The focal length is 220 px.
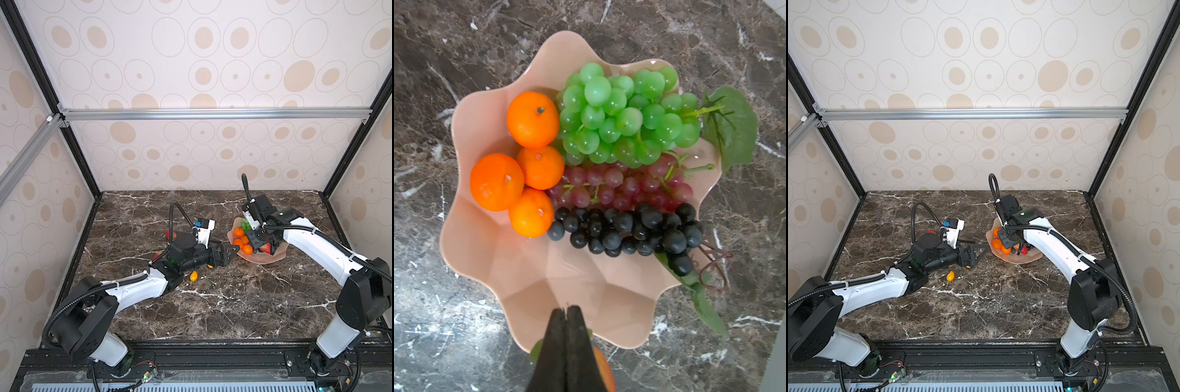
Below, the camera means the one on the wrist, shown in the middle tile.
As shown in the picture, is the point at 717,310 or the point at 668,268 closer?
the point at 668,268

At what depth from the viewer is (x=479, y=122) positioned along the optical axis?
161 mm

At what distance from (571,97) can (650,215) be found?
11.2 centimetres

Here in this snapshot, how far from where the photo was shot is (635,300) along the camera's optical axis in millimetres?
226

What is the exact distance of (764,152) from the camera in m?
0.344

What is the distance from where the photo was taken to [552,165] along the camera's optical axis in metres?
0.191

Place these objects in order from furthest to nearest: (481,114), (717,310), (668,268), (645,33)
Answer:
(717,310)
(645,33)
(668,268)
(481,114)

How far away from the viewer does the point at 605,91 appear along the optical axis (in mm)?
149

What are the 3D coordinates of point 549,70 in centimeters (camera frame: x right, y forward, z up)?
(-3.5, 18.1, 9.9)

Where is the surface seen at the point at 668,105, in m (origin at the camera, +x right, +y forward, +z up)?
(0.063, 0.188, 0.070)

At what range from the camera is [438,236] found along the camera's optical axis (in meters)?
0.202

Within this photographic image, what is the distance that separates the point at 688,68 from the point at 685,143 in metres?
0.167

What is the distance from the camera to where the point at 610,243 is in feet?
0.687

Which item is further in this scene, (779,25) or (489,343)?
(779,25)

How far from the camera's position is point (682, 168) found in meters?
0.223

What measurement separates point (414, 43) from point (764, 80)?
1.429 ft

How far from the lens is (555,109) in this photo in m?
0.177

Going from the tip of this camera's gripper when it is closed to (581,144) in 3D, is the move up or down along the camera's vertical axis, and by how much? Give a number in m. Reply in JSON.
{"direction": "up", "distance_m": 0.088}

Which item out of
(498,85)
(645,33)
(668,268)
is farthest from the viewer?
(645,33)

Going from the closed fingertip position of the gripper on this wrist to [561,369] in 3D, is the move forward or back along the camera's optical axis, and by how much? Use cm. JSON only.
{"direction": "back", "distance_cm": 3.1}

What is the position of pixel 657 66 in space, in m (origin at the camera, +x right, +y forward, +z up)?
(0.058, 0.199, 0.107)

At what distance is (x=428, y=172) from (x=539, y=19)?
0.617ft

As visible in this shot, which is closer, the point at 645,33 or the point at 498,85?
the point at 498,85

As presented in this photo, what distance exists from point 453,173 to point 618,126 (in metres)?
0.163

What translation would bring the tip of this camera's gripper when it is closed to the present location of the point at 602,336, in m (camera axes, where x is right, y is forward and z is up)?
(0.022, 0.107, -0.069)

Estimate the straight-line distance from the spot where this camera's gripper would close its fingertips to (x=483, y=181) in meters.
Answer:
0.112

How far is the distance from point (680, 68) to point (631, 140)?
17.3cm
